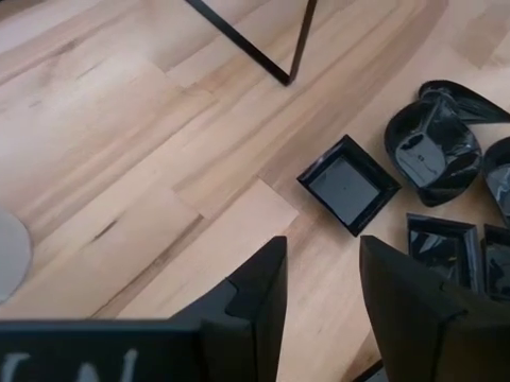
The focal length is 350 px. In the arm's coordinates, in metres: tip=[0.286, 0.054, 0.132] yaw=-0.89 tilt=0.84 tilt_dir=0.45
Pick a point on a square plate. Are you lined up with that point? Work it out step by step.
Square plate: at (347, 183)
Spot straight below the gripper: (260, 312)
Gap right in the image ≈ 0.063 m
Gap up in the image ≈ 0.098 m
Image right, in the arm's axes = (cos(yaw), sin(yaw)) = (cos(-0.89), sin(-0.89)) = (0.629, -0.777)
Image up, in the arm's axes = (-sin(yaw), cos(yaw)) = (0.777, 0.629)
Move = gap right · image right + gap up · image up = 0.063 · (0.629, -0.777) + 0.098 · (0.777, 0.629) = (0.116, 0.013) m
Target = tip + move = (0.286, 0.054) + (0.116, 0.013) = (0.402, 0.067) m
Length of the move = √(0.116² + 0.013²) = 0.117 m
Lined up (within 0.02 m)? 0.117 ≥ 0.02, so no
